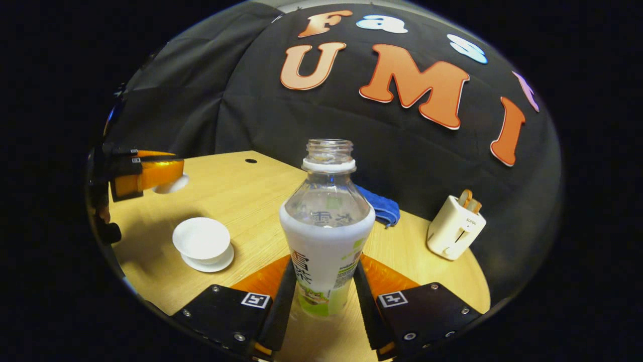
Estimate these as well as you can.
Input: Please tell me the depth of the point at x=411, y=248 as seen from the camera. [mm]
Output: 339mm.
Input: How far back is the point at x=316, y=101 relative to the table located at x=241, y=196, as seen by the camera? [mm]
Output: 155mm.
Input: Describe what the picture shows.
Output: A fisheye view shows a gripper with black and orange fingers around a clear plastic bottle above a light wooden table, with a white cup on a saucer, a blue cloth, a white toaster holding bread, and colorful letters on a black curtain behind.
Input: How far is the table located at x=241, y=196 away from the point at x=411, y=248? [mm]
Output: 456mm.
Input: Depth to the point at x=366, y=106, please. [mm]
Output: 462mm.
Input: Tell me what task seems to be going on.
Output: The gripper seems to be grasping or moving a plastic bottle, possibly to pour from it.
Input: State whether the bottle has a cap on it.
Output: The bottle is uncapped, with its threaded neck exposed.
